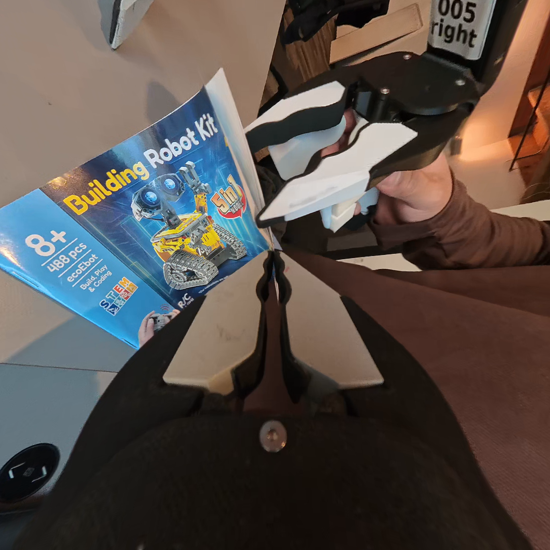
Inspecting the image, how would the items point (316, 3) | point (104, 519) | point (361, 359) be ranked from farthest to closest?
point (316, 3) > point (361, 359) > point (104, 519)

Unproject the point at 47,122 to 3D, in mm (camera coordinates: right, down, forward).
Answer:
(-138, -93, 140)

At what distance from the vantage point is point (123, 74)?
0.601 feet

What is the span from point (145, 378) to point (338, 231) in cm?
286.7

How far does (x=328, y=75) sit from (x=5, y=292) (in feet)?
0.79

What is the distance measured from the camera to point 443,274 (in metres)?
0.27

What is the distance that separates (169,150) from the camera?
12.0cm

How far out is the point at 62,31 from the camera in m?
0.15

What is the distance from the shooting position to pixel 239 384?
0.07 metres

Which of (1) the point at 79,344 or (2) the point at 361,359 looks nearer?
(2) the point at 361,359

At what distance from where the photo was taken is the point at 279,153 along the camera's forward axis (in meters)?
0.17

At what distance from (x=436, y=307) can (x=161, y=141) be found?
10.25 inches

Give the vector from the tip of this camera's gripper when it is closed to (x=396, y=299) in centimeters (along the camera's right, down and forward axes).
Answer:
(12.7, 4.1, 8.9)

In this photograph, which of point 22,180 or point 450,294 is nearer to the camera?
point 22,180

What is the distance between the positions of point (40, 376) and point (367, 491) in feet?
0.83

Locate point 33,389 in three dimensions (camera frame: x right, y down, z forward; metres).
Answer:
(-0.188, 0.089, 0.180)

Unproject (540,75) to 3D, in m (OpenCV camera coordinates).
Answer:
(4.687, -3.520, 4.071)

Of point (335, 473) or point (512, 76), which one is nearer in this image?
point (335, 473)

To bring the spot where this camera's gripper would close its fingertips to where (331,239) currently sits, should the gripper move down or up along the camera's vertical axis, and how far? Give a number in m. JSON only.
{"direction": "up", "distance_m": 0.407}

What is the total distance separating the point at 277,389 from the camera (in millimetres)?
227

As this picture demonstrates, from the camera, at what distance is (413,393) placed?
0.06m

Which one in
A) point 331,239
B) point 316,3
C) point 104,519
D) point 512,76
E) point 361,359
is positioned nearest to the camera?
point 104,519

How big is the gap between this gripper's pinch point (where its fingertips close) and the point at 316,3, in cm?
258.7

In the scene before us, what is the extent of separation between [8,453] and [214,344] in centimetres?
22.2

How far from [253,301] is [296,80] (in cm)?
83.8

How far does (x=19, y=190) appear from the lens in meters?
0.13

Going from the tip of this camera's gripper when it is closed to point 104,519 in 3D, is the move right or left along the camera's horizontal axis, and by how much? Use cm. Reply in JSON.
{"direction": "left", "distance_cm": 2.9}
